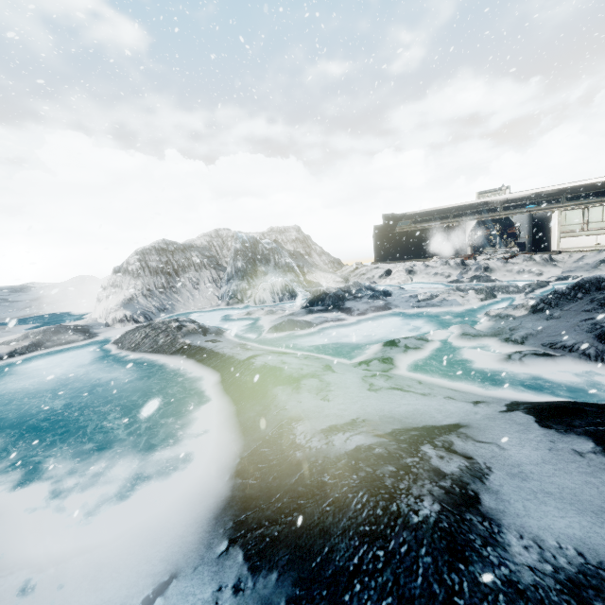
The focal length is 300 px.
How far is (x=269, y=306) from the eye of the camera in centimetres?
1739

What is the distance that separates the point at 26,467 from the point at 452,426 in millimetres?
7505

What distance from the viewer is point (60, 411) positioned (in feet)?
26.1

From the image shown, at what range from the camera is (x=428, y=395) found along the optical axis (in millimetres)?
5648

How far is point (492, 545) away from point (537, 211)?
25.2m

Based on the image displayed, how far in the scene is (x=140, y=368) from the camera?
34.1ft

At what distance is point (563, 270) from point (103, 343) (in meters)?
25.0

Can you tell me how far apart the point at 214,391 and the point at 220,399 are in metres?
0.57

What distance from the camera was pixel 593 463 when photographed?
11.0 ft

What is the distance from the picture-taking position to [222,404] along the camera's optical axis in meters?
6.80

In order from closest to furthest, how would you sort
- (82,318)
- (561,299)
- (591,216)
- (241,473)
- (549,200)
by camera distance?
(241,473) → (561,299) → (591,216) → (82,318) → (549,200)

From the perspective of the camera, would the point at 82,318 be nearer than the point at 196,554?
No

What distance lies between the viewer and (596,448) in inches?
138

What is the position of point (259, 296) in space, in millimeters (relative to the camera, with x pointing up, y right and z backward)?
(396, -2770, -19484)

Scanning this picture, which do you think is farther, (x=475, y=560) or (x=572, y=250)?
(x=572, y=250)

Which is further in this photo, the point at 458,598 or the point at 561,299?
the point at 561,299

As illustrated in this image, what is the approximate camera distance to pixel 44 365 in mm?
12188

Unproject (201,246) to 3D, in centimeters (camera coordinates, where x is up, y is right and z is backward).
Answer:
(493, -883, -2653)

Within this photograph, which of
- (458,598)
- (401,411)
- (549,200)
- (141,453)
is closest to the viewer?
(458,598)

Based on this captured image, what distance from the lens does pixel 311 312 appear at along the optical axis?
48.7 feet

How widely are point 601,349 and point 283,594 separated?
8.18 meters

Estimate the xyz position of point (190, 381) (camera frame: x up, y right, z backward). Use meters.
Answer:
(-2.25, -3.19, -8.61)

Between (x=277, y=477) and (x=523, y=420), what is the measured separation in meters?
3.61
